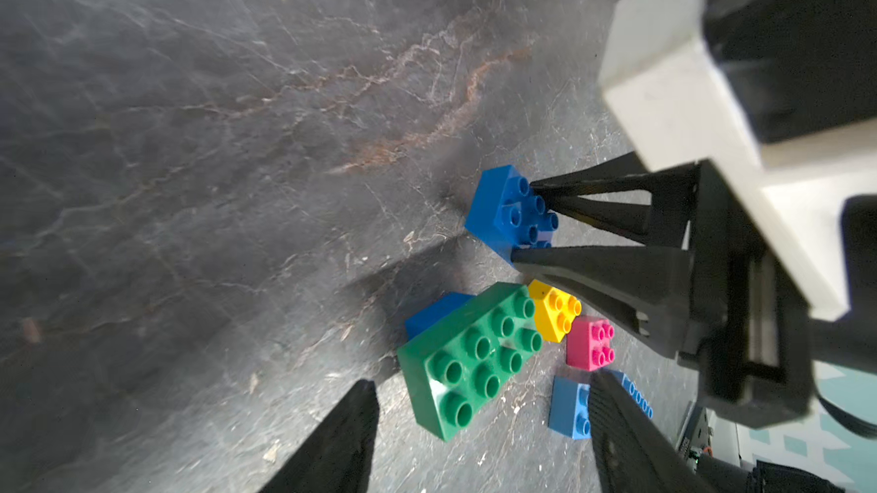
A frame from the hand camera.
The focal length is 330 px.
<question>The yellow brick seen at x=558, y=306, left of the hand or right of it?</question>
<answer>Right.</answer>
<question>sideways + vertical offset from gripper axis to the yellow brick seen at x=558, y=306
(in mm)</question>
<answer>50mm right, 55mm down.</answer>
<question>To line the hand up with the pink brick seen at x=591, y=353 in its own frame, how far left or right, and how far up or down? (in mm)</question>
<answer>81mm right, 105mm down.</answer>
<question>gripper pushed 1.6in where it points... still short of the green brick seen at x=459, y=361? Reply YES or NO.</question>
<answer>NO.</answer>
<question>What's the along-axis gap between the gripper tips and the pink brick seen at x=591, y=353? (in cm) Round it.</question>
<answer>11cm.</answer>
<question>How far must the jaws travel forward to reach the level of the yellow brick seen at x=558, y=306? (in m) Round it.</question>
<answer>0.10m.</answer>
